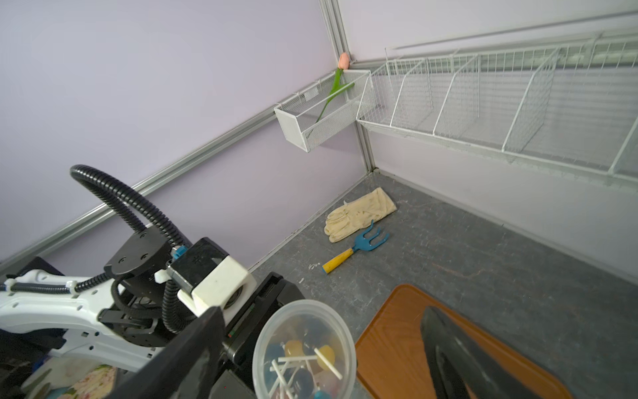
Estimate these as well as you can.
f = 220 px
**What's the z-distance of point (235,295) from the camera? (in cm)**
15.7

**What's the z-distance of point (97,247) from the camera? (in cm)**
55.3

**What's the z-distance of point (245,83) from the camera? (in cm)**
62.2

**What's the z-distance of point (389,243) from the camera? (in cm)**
65.3

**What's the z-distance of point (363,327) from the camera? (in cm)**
51.6

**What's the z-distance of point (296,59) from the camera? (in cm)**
67.7

